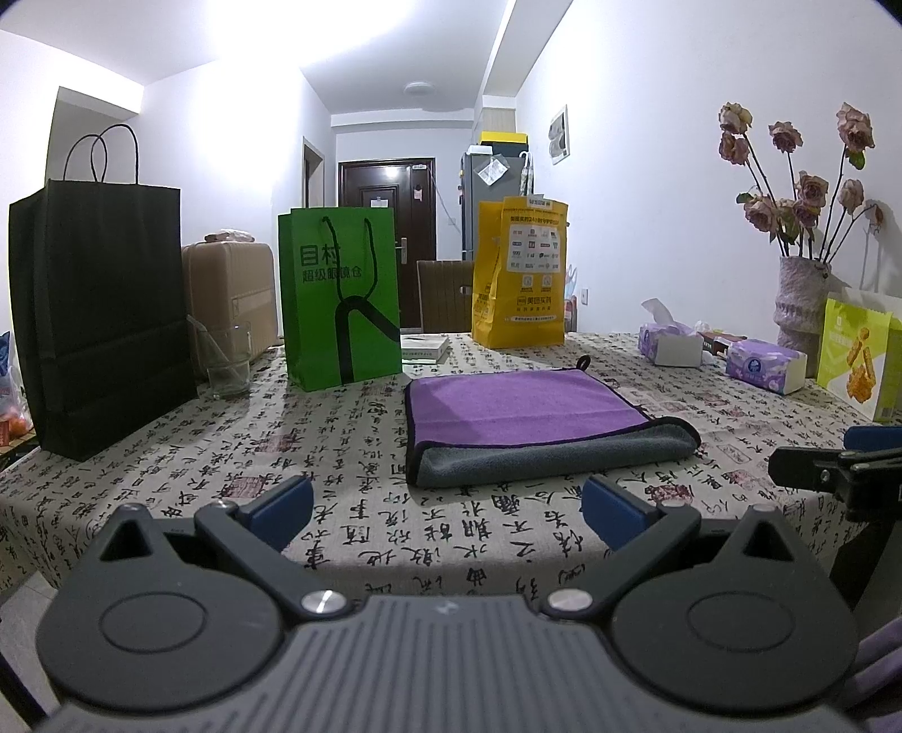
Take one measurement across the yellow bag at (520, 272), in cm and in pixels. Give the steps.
Physical size ≈ 19.2 cm
Edges: (474, 271), (564, 273)
Size in the image = √((564 - 474)² + (273 - 271)²) = 90 px
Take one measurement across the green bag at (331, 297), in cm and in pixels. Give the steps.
Physical size ≈ 18.2 cm
Edges: (281, 301), (397, 294)
Size in the image = √((397 - 281)² + (301 - 294)²) = 116 px
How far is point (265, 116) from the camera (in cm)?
252.1
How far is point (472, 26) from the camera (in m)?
2.353
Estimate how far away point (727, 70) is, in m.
0.780
